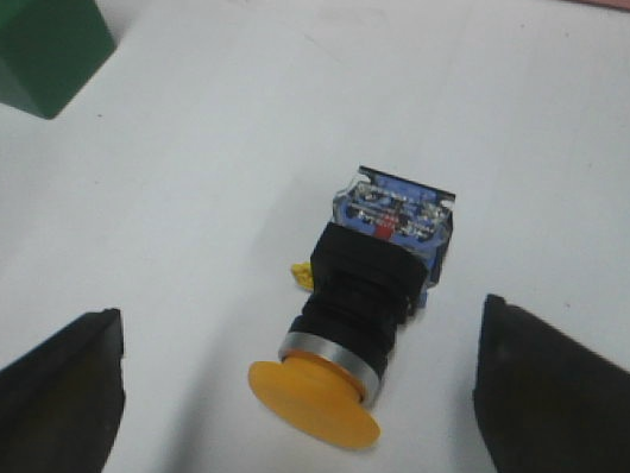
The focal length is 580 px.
Query: Depth reading at point x=46, y=142?
Result: 246 mm
Query: What's the z-distance of point x=140, y=248 from the camera?
Result: 215 mm
Query: How far from point x=326, y=205 is point x=546, y=2?
Result: 141 mm
Query: the depth at point x=521, y=10?
Result: 260 mm
Query: Which of these is closer to the viewer: point x=546, y=2 or point x=326, y=205?
Result: Point x=326, y=205
Query: What's the z-distance of point x=219, y=156 from the camera?
Result: 234 mm
